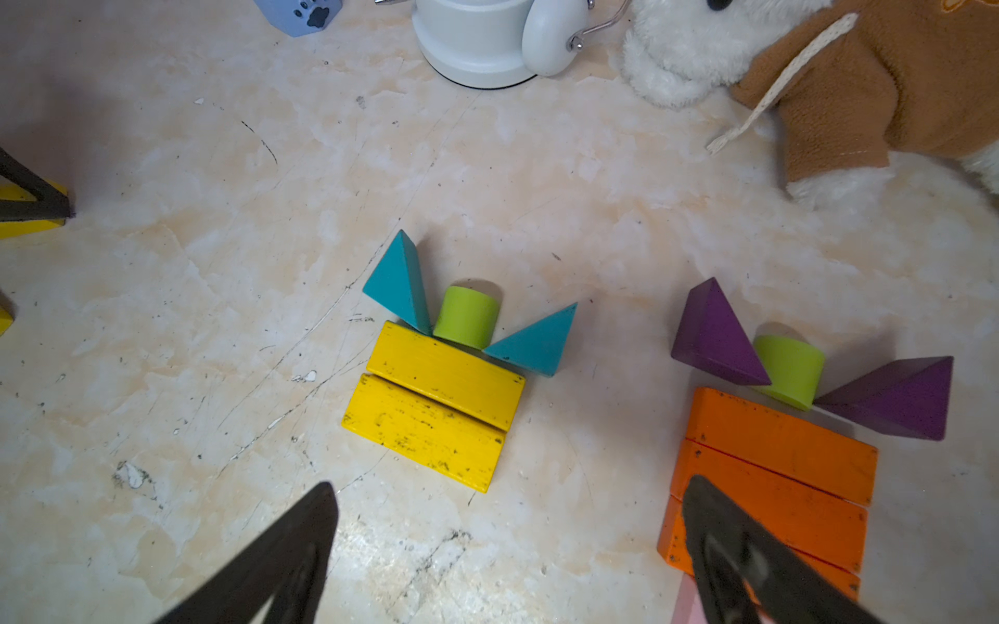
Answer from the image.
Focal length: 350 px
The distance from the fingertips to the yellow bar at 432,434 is 107 millimeters.
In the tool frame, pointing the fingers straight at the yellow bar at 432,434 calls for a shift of 40 millimeters to the left and 57 millimeters down.
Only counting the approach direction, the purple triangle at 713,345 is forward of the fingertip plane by 93 millimeters.
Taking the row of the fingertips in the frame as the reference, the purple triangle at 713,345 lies above it.
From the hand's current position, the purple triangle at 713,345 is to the right.
